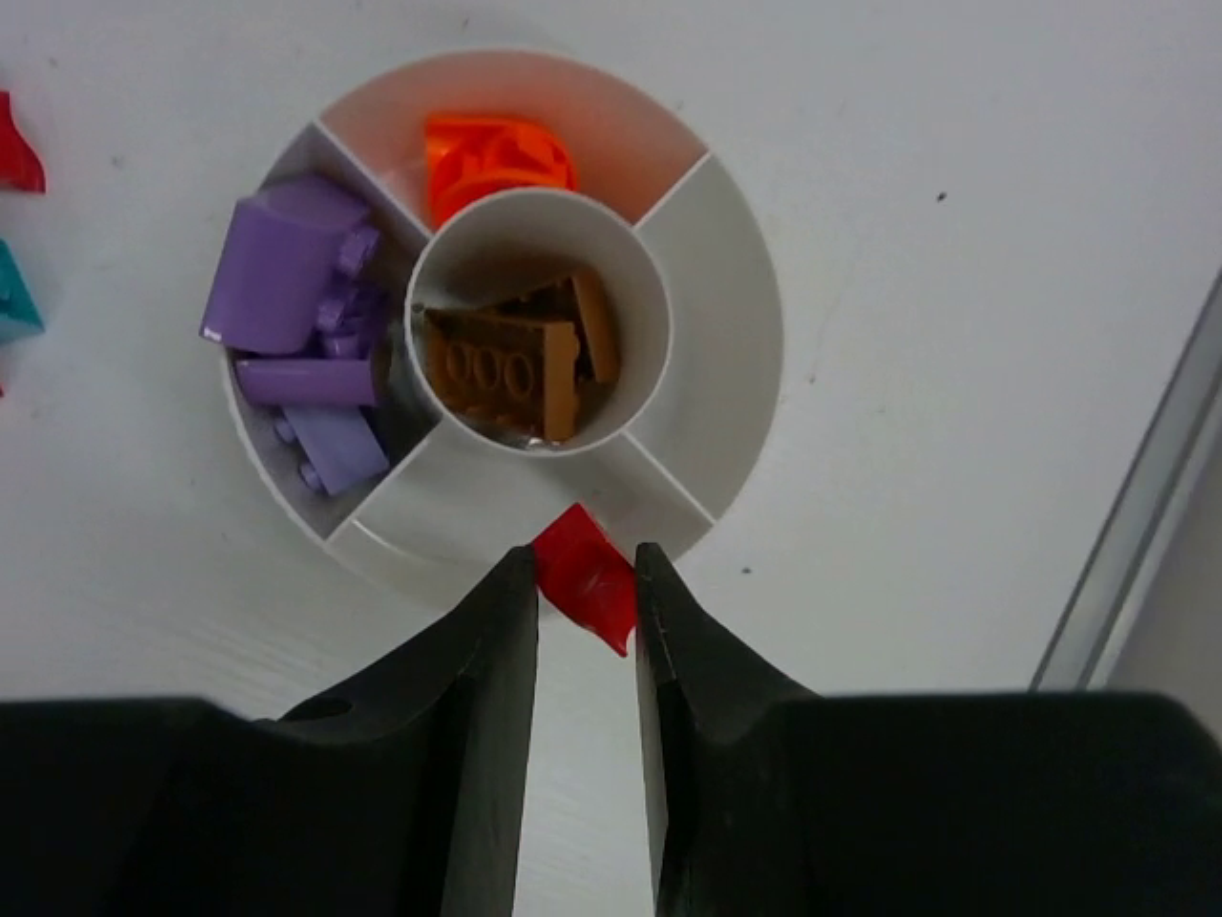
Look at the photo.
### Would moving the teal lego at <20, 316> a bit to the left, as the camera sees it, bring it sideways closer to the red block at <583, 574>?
No.

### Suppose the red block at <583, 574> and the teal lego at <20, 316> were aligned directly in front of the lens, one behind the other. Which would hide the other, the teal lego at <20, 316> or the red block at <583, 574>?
The red block.

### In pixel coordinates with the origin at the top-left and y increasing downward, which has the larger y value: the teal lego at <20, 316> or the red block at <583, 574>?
The red block.

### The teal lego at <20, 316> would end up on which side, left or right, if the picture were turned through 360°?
Left.

